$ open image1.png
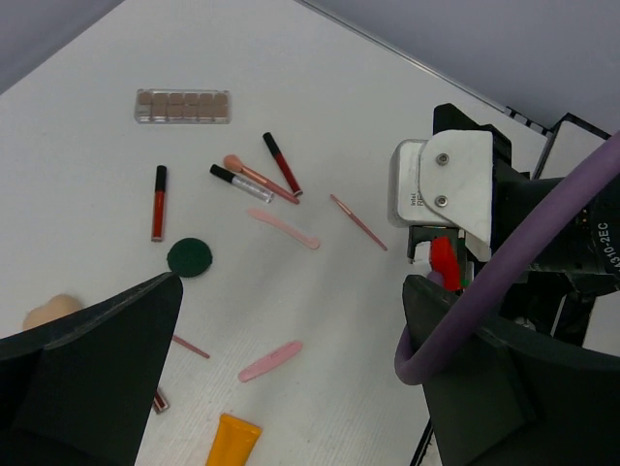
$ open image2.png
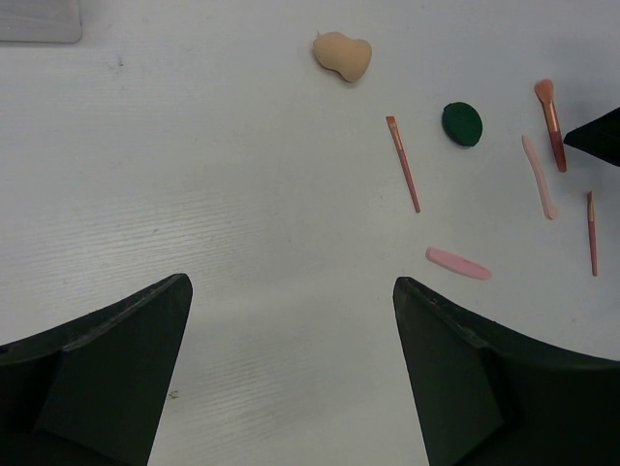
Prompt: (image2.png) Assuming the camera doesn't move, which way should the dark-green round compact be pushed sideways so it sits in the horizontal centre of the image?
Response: left

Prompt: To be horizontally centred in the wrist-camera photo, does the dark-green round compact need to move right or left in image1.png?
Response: right

